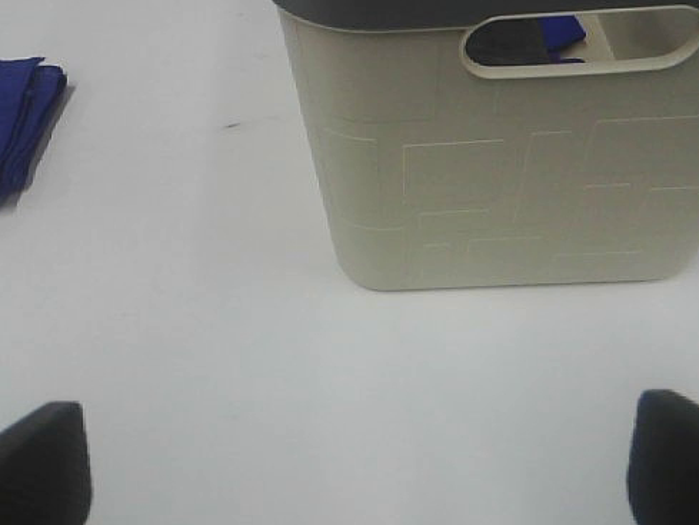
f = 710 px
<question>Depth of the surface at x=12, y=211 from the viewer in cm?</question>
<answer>49.4 cm, roughly.</answer>
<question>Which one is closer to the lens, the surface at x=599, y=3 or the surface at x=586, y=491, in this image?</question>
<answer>It looks like the surface at x=599, y=3 is nearer.</answer>
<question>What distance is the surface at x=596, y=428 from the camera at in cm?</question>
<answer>About 37.1 cm from the camera.</answer>
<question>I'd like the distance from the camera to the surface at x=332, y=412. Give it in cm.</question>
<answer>Somewhere near 38.5 cm.</answer>
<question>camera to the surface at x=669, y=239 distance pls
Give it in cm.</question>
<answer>The depth is 38.6 cm.</answer>
